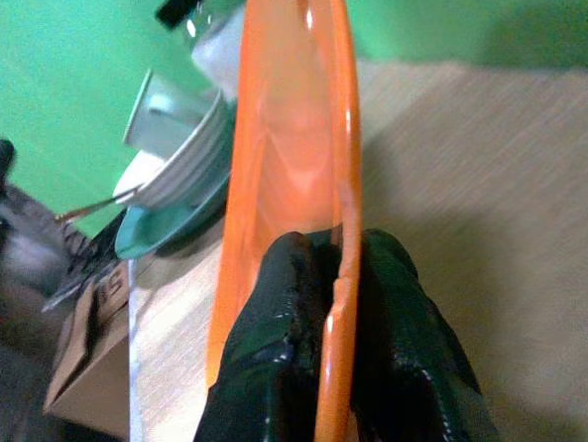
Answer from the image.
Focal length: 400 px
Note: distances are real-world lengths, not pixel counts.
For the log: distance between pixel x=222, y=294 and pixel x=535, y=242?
6.0 in.
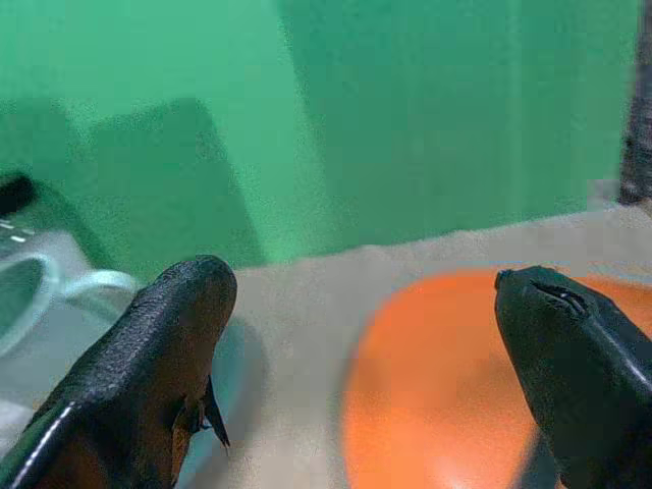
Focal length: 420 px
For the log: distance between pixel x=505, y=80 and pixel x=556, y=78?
1.6 in.
